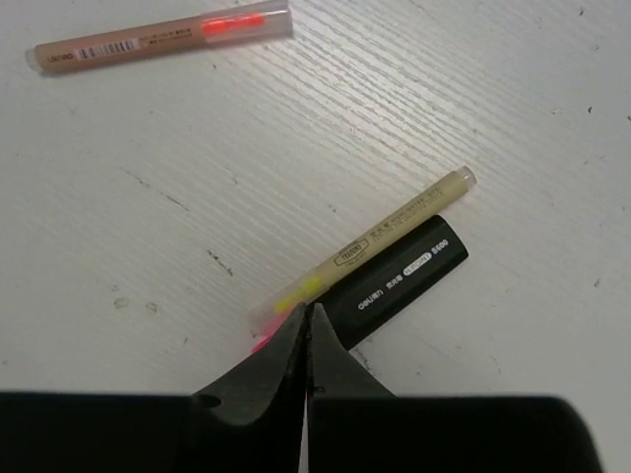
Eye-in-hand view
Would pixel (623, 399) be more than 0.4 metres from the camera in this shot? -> Nope
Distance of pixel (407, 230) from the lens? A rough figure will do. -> Somewhere near 21 centimetres.
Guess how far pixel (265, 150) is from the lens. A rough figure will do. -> That's 22 centimetres.
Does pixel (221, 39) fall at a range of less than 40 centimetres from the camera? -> Yep
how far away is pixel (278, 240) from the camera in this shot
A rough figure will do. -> 22 centimetres from the camera.
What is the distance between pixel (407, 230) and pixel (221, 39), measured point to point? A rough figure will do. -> Approximately 12 centimetres.
